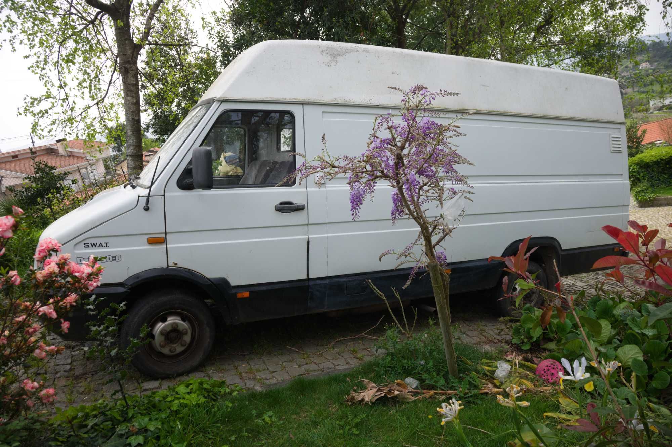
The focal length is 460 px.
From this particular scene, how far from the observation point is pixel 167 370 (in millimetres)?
3990

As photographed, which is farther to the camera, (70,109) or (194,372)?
(70,109)

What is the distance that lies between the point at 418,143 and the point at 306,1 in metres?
10.3

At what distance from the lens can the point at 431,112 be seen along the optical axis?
4.61 meters

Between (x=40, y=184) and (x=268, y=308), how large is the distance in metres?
8.23

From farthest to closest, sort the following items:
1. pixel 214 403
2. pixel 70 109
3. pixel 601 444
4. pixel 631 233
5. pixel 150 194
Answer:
pixel 70 109
pixel 150 194
pixel 214 403
pixel 631 233
pixel 601 444

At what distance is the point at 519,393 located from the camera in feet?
6.51

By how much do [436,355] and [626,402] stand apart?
1483 millimetres

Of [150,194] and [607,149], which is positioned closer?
[150,194]

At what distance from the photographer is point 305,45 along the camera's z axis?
429 cm

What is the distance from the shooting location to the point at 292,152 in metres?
4.32

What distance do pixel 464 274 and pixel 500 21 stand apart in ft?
33.9

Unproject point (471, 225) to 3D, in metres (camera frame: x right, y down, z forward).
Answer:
(1.47, 0.02, 4.99)

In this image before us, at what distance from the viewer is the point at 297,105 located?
426 centimetres

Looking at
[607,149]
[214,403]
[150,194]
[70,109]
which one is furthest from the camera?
[70,109]

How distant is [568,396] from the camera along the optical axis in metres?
2.80

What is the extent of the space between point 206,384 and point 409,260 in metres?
2.40

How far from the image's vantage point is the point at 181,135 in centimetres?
421

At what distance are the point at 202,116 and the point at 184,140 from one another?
0.91 feet

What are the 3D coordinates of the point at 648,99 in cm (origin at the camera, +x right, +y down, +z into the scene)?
(898, -355, 1321)

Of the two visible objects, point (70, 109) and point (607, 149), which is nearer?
point (607, 149)

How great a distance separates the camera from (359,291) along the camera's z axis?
14.9ft

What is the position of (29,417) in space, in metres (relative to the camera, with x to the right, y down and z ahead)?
(-1.57, 0.99, 2.36)
